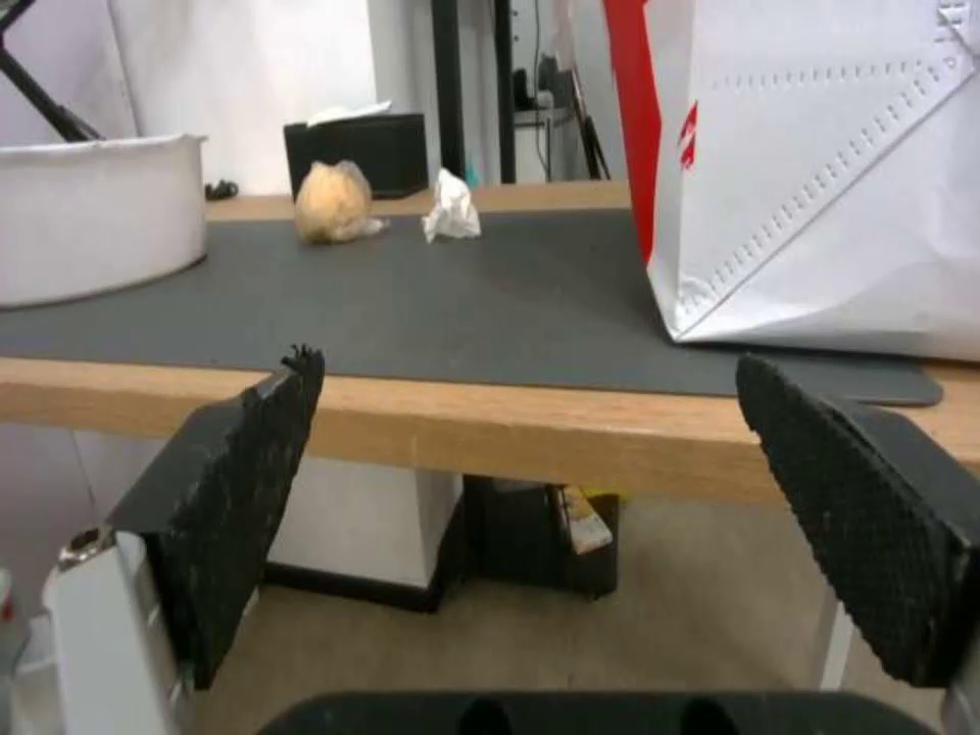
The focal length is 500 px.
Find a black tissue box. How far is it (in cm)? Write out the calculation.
Location: (386, 144)
Endpoints: (289, 165), (426, 153)
Size in the image = sqrt((426 - 289)^2 + (165 - 153)^2) = 138 px
Real size: about 22.7 cm
Depth = focal length * real size / size in the image = 500 * 22.7 / 138 = 82.2 cm
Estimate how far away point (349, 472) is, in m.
1.175
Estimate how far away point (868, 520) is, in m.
0.082
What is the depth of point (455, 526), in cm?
130.2
